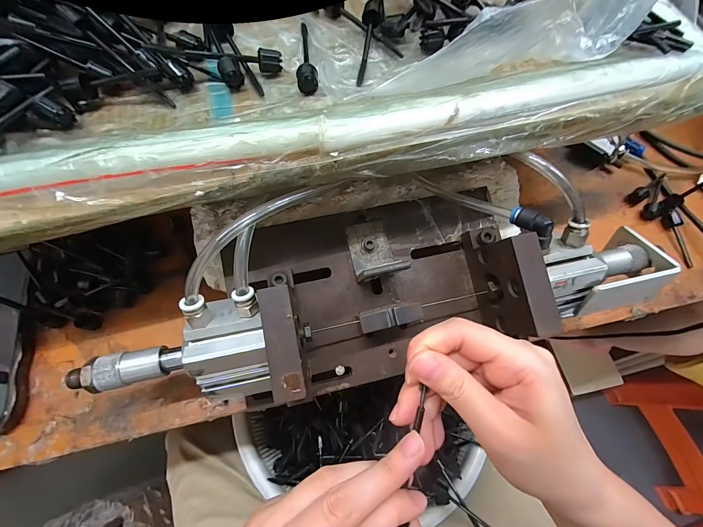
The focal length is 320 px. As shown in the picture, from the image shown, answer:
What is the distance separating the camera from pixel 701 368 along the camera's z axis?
553 millimetres

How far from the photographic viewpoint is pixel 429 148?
0.689 feet

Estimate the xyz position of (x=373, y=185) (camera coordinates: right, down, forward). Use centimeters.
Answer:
(2.1, -7.4, 30.1)

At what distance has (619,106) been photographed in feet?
0.737

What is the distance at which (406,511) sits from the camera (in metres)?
0.153

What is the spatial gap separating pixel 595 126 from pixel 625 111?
21mm

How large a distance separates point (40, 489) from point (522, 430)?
1275mm

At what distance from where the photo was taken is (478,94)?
0.207 metres

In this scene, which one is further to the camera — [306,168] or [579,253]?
[579,253]

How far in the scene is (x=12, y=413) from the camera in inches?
9.99

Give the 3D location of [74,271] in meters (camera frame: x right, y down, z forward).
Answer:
(-0.262, 0.008, 0.298)

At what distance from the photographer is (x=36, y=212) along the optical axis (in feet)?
0.591

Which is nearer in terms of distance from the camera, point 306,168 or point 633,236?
point 306,168

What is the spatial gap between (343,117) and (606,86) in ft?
0.634

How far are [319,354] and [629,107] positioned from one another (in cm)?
29.7

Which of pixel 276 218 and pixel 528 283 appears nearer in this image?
pixel 528 283

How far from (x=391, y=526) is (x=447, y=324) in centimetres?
9.9

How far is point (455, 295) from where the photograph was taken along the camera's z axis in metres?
0.278

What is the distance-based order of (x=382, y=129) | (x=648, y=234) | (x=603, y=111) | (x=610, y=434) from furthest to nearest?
(x=610, y=434)
(x=648, y=234)
(x=603, y=111)
(x=382, y=129)

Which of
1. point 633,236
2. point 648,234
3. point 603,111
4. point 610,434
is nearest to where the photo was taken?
point 603,111

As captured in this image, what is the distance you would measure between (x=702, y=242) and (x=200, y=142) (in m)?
0.503

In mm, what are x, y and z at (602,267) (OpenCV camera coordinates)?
(180, 3, 225)

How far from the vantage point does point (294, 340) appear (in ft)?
0.638
